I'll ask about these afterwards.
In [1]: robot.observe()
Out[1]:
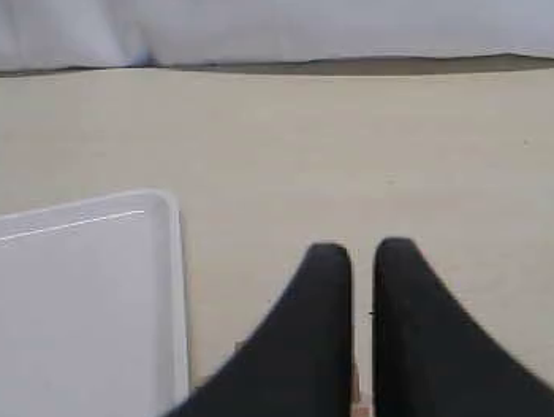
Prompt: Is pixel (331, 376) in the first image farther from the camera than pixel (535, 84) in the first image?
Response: No

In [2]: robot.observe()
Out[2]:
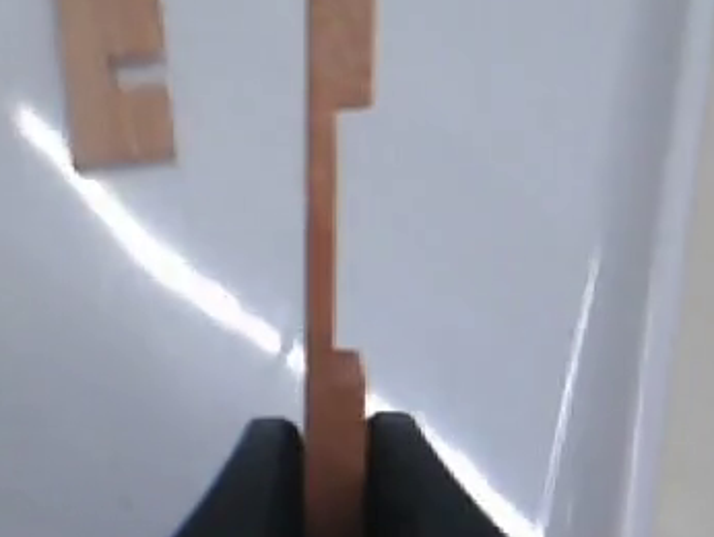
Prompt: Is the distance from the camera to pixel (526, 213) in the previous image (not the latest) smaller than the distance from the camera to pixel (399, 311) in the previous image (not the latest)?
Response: No

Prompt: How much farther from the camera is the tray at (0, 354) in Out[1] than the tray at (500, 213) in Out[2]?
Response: 19.0 centimeters

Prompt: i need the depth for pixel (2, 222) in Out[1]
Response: 54.5 centimeters

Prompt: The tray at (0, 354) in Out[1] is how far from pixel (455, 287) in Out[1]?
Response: 24.7 centimeters

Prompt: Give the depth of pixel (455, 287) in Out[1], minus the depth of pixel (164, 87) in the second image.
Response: 18.6 centimeters

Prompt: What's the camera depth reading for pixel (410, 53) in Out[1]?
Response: 66.8 centimeters

